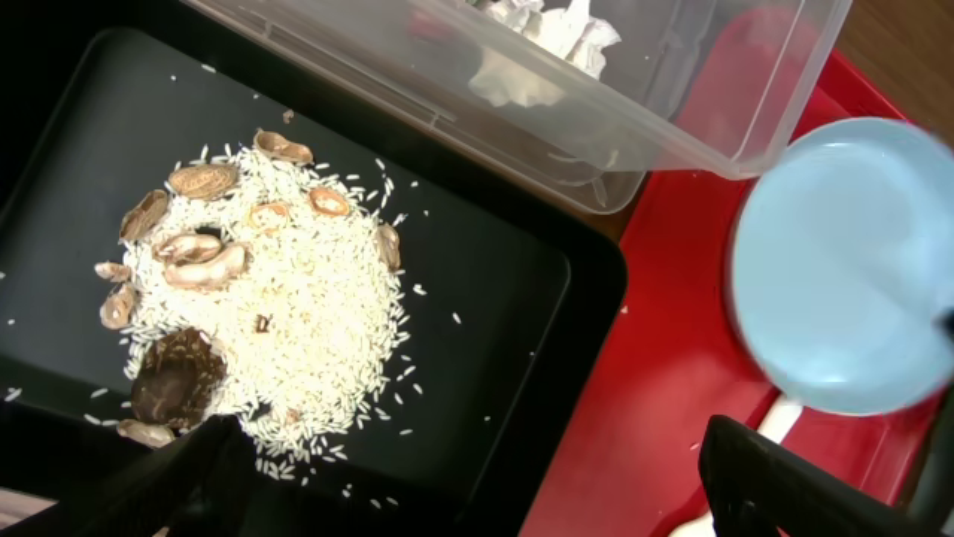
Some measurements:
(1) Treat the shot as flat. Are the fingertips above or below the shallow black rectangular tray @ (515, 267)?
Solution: below
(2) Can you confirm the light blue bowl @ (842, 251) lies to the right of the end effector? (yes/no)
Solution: yes
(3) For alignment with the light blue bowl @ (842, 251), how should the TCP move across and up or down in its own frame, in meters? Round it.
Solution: right by 0.25 meters, down by 0.06 meters
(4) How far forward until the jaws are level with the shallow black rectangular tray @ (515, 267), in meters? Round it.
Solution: 0.16 meters
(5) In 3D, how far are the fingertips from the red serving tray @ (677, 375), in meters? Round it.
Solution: 0.24 meters
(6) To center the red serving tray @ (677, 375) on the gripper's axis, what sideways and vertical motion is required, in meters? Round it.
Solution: right by 0.12 meters, down by 0.12 meters
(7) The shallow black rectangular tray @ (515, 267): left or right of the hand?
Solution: right
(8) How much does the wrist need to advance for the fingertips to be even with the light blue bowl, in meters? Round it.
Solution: 0.23 meters
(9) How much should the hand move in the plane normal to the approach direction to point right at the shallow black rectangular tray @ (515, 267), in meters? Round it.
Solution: right by 0.02 meters, down by 0.04 meters
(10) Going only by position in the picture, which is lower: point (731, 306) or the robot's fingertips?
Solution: the robot's fingertips
